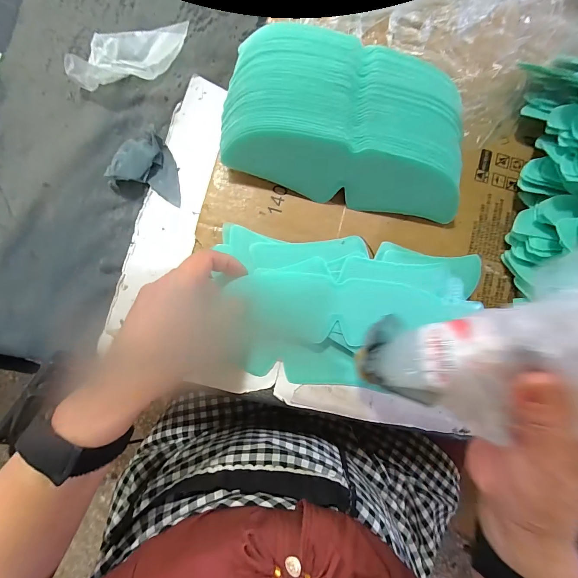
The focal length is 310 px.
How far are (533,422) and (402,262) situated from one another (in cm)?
17.5

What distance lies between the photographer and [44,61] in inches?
12.17

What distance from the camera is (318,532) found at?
0.24 metres

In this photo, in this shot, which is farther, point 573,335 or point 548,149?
point 548,149

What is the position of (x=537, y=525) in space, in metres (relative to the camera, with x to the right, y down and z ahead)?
(0.149, 0.141, 0.185)

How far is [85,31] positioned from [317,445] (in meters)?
0.52

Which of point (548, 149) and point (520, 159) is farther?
point (520, 159)

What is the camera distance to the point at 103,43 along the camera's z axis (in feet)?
1.03

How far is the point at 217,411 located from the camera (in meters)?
0.42

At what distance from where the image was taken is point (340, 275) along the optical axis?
11.90 inches

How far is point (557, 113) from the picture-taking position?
300mm

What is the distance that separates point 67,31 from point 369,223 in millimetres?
366

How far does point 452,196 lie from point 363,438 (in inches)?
13.90

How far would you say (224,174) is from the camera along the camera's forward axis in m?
0.32

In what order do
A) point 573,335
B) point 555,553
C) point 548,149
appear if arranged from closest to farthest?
1. point 573,335
2. point 555,553
3. point 548,149

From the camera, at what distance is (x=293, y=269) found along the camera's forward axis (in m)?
0.30

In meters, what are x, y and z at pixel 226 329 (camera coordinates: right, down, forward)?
(-0.060, 0.039, 0.301)

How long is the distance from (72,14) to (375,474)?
64.0 cm

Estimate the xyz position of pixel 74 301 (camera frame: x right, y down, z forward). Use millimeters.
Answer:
(-205, 12, 296)

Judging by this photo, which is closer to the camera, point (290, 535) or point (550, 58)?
point (290, 535)

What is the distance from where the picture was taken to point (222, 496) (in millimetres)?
293

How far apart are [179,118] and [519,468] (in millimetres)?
402

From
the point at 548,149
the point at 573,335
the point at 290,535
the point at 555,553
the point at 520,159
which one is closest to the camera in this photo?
the point at 573,335
